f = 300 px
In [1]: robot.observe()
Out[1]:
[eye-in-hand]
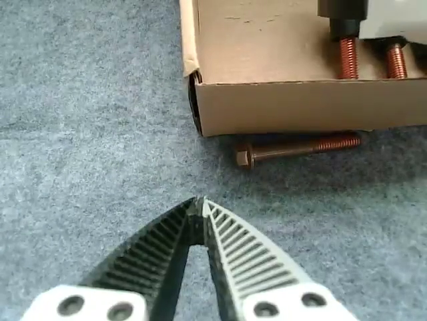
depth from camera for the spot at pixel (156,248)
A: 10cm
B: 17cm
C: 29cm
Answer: A
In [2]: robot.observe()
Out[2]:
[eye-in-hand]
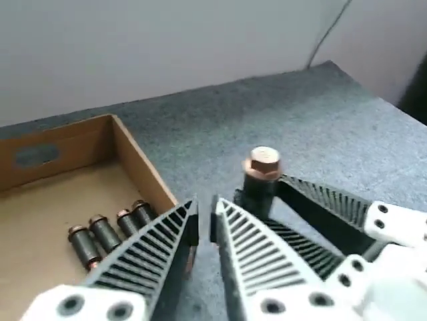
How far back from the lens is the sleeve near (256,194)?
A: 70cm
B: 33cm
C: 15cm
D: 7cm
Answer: C
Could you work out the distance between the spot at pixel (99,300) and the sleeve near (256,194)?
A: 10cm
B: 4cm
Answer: A
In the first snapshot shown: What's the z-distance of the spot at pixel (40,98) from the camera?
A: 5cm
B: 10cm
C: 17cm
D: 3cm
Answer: C
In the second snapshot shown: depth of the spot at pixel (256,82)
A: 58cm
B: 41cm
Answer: A
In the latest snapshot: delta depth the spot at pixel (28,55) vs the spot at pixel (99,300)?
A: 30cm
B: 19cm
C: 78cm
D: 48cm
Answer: A
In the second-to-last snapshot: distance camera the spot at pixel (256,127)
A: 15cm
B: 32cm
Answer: A
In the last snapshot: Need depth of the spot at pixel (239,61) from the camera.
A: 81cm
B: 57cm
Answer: B
